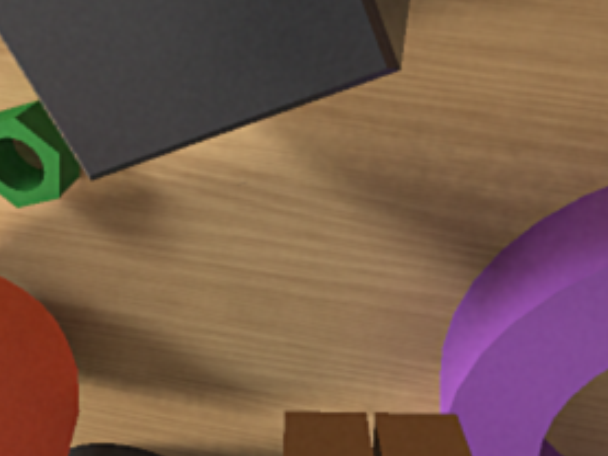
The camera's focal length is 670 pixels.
* **camera range to the nut seen at (12,165):** 14.7 cm
* **camera range to pixel (477,40):** 12.0 cm
* **camera range to pixel (556,450):** 17.1 cm
* **camera range to pixel (378,176):** 13.8 cm
